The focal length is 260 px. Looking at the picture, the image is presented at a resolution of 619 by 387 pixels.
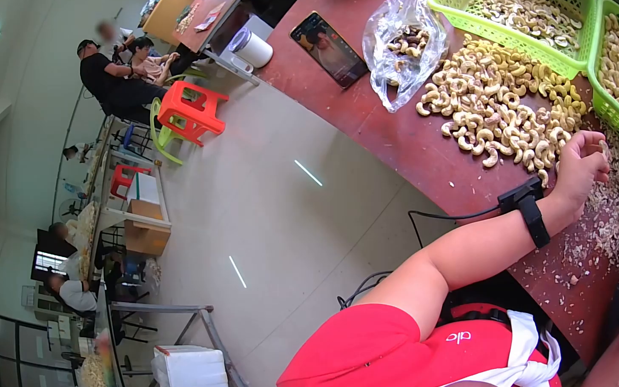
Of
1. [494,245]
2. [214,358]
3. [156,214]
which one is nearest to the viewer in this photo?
[494,245]

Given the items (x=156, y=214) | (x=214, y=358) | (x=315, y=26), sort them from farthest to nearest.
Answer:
(x=156, y=214)
(x=214, y=358)
(x=315, y=26)

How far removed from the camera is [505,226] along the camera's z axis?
242mm

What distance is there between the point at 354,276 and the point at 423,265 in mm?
746

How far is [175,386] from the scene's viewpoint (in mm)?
903

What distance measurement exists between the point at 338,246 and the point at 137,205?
6.801ft

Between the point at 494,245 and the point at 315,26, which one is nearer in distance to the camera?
the point at 494,245

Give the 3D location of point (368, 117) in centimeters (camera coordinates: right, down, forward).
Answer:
(11.5, -14.5, 47.7)

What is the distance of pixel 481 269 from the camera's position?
0.863 feet

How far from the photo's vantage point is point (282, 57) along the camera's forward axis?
2.332 feet

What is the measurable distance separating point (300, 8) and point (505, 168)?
2.519ft

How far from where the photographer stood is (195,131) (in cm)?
196.3

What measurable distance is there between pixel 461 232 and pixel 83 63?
275.6cm

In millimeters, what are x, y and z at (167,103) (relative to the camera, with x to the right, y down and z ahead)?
(-1074, -683, 1699)

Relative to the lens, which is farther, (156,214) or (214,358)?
(156,214)

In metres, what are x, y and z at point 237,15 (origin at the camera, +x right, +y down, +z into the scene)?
(-0.556, -1.437, 1.702)

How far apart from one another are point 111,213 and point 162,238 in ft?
1.987

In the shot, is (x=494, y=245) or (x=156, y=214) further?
(x=156, y=214)

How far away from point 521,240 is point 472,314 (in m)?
0.156

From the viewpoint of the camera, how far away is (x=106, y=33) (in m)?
1.882

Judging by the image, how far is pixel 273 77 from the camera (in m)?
0.709

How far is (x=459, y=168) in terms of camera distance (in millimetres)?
352

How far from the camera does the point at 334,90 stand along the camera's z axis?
54.6cm
